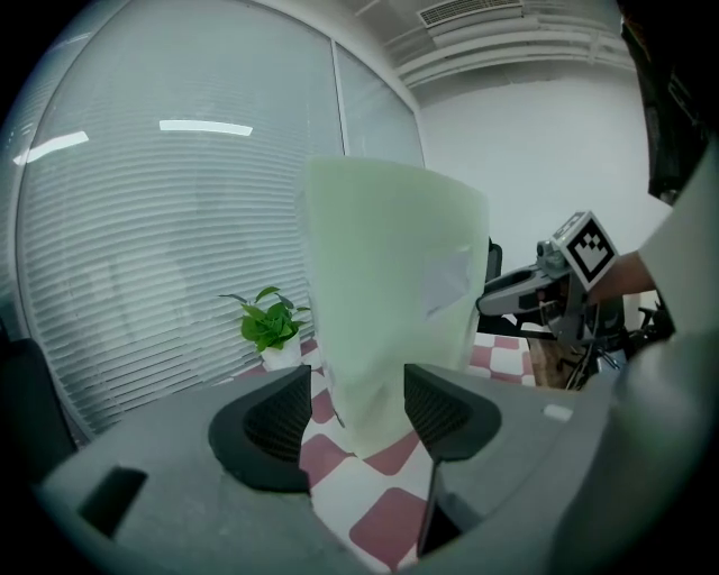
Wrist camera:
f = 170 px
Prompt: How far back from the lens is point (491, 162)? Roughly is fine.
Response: 112 cm

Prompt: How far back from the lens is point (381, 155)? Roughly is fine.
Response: 87 cm

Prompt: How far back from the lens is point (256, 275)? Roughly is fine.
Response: 45 cm

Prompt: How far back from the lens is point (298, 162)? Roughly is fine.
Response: 50 cm

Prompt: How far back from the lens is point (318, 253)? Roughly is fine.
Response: 10 cm

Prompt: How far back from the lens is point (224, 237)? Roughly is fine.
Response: 37 cm

